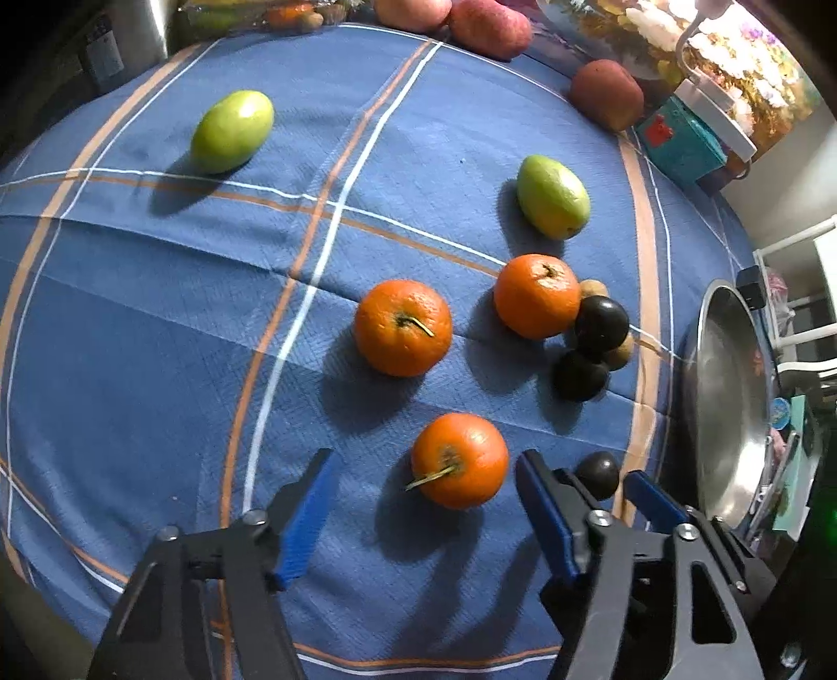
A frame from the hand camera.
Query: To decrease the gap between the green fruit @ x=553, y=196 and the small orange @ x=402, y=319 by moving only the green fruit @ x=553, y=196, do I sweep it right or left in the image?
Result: Left.
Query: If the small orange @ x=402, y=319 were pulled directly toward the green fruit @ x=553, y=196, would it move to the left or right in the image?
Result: Right.
